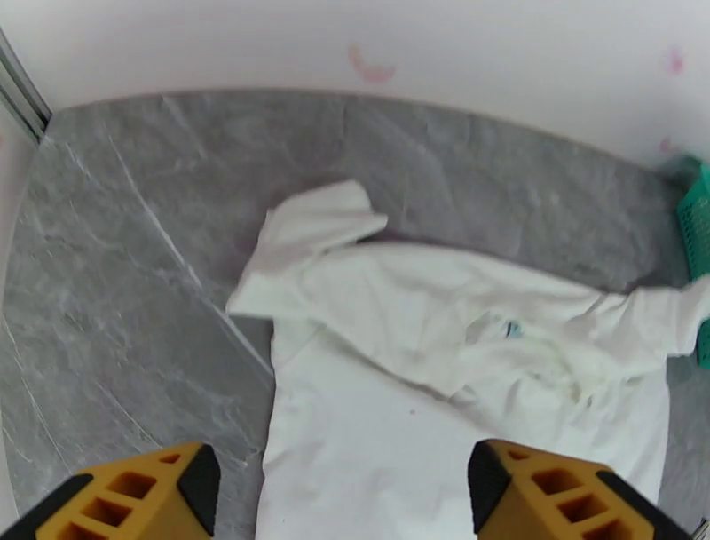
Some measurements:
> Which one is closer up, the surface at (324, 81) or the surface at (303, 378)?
The surface at (303, 378)
